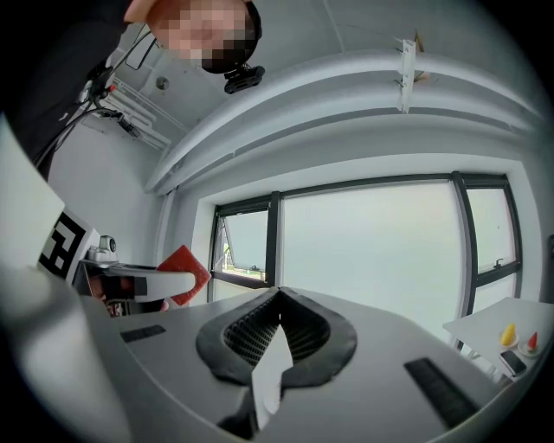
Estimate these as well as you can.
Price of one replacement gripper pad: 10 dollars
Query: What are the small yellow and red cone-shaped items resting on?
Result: A pale table
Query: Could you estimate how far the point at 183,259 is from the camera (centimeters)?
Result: 14.9
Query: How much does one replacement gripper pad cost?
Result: One replacement gripper pad costs 10 dollars.
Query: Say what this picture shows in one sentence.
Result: It shows a wide-angle view from a gripper in a white room with a large dark-framed window, a person at the top left and a table on the right.
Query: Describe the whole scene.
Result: This is a fisheye view of an indoor room with white walls, pipes along the upper wall and a wide window with dark frames. A gripper with dark, ribbed fingers is in the foreground, and a pale table with a few small items stands to the right. At the upper left is part of a person with a blurred face, and a red square item is visible on the left.
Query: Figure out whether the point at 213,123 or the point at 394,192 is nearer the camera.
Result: point at 213,123
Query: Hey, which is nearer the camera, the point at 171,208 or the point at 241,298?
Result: point at 241,298
